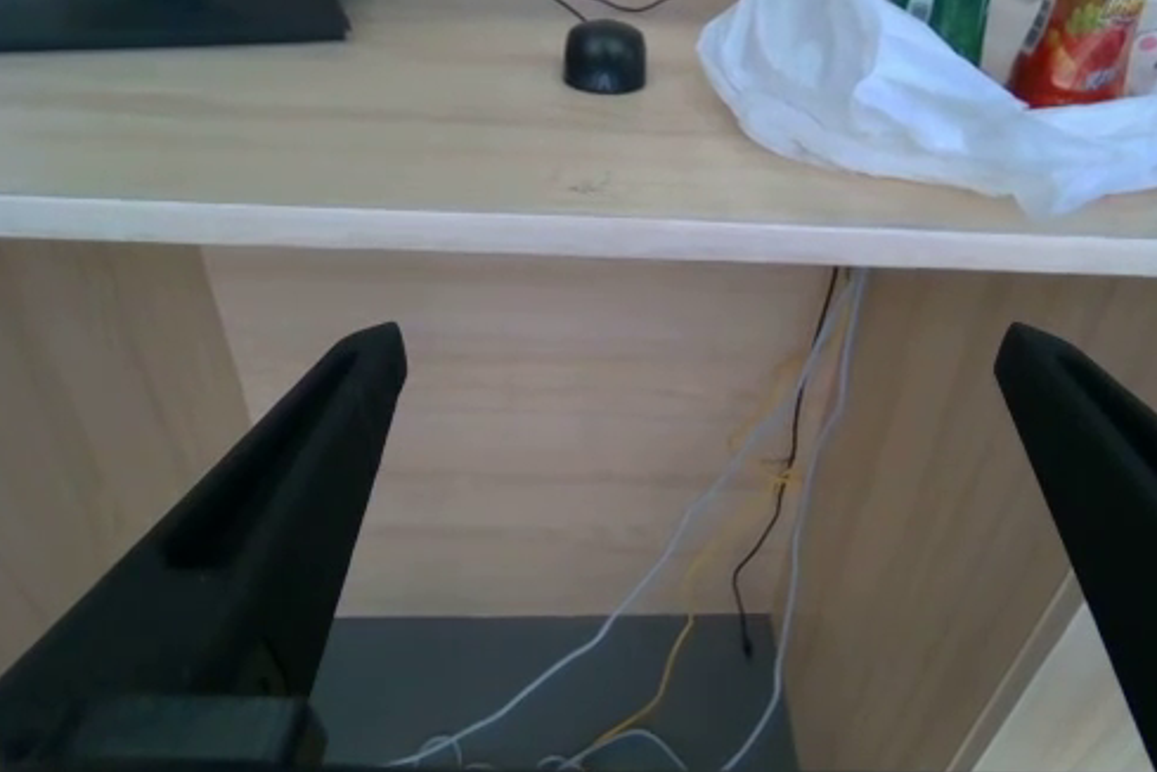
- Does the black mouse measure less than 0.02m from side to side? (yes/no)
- no
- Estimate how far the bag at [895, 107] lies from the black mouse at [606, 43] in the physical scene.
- Roughly 0.215m.
